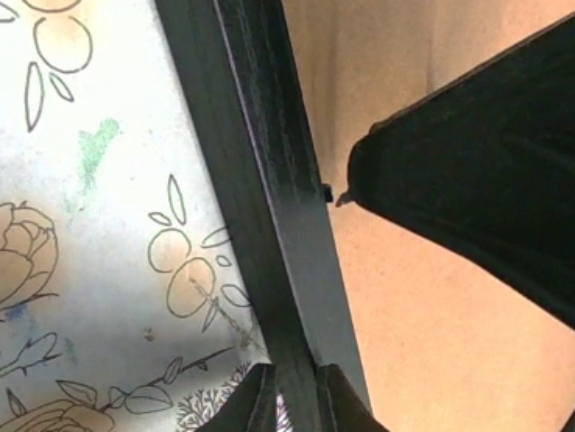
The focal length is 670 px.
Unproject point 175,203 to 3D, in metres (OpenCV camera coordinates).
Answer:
(-0.021, -0.002, 0.129)

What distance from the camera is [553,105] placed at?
10.4cm

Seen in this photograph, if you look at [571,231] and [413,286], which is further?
[413,286]

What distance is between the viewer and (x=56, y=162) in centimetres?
11.0

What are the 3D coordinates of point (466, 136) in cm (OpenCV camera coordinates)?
(3.1, -1.3, 11.5)

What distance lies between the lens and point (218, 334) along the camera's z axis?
0.468 feet

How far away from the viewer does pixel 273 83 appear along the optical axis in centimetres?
12.5

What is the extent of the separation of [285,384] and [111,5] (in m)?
0.09

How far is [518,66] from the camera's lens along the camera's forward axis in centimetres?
10.4

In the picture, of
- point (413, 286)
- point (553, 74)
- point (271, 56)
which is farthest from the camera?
point (413, 286)

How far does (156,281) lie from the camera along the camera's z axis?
128 mm

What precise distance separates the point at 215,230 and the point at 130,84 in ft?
0.11

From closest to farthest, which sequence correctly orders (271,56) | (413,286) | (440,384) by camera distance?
1. (271,56)
2. (413,286)
3. (440,384)

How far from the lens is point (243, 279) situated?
14.4 cm

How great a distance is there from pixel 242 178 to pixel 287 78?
20 mm

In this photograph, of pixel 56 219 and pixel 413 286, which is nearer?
pixel 56 219

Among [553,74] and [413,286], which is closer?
[553,74]

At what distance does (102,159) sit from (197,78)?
0.072ft

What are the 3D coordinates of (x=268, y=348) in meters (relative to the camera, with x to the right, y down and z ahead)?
(-0.004, 0.031, 0.152)

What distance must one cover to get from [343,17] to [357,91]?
0.63 inches

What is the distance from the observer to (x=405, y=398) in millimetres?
190

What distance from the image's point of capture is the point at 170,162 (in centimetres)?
12.6
